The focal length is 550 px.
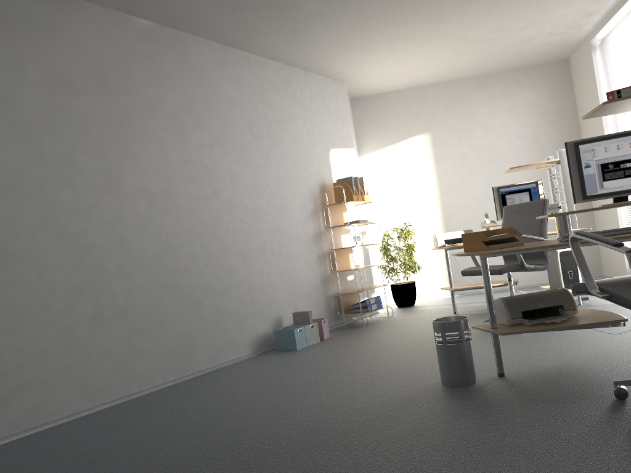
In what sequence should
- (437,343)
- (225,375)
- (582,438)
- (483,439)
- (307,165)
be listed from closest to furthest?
(582,438) < (483,439) < (437,343) < (225,375) < (307,165)

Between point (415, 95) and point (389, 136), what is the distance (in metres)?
0.67

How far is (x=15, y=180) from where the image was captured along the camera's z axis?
139 inches

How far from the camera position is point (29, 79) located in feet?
12.1

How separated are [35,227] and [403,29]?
3.95 meters

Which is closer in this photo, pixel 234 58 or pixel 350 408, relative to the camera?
pixel 350 408

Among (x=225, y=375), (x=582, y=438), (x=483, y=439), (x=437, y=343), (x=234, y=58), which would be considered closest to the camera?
(x=582, y=438)

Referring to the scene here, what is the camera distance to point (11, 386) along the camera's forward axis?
335cm

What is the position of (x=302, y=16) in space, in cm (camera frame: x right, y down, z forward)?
(-11, -198, 493)

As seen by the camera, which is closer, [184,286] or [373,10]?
[184,286]

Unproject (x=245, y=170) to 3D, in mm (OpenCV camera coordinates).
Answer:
(-680, -639, 5317)

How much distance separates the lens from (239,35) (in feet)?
16.9

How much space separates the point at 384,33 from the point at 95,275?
3.69 metres

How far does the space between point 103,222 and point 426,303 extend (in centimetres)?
451

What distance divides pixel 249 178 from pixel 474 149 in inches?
145

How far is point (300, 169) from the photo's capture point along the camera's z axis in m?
6.04

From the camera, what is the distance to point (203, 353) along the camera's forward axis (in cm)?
459

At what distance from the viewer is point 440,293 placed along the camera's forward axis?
763 centimetres

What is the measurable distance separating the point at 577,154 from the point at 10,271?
140 inches

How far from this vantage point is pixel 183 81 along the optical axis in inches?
190

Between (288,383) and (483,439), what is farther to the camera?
(288,383)

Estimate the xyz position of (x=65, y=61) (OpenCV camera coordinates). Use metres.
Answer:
(-1.80, -1.25, 3.92)

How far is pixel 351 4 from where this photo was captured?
4.82m
